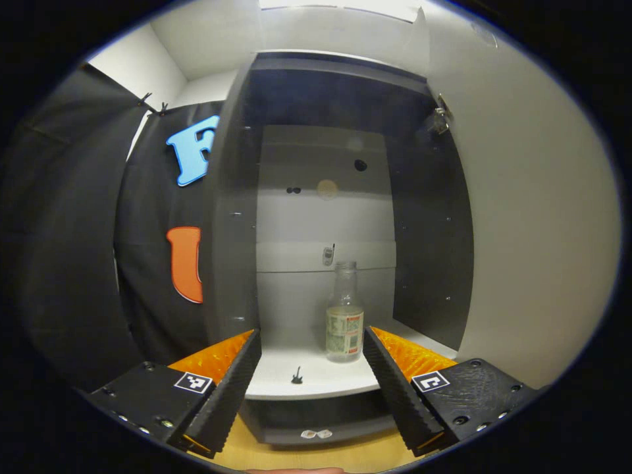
Q1. Pick the nearer of the point at (x=155, y=207) and the point at (x=296, y=286).
A1. The point at (x=296, y=286).

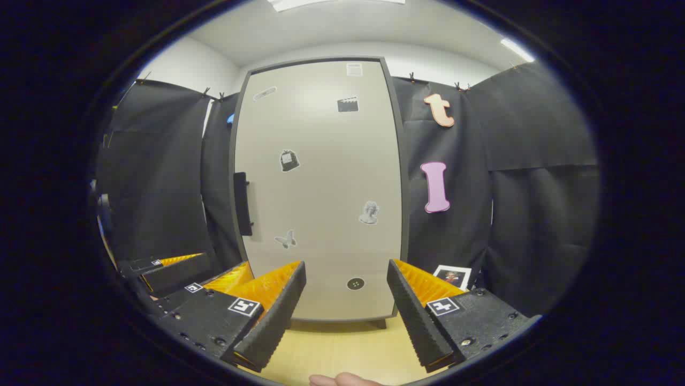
Q2. Pick the nearer of the small photo card at (x=452, y=277) and the point at (x=334, y=183).
A2. The point at (x=334, y=183).

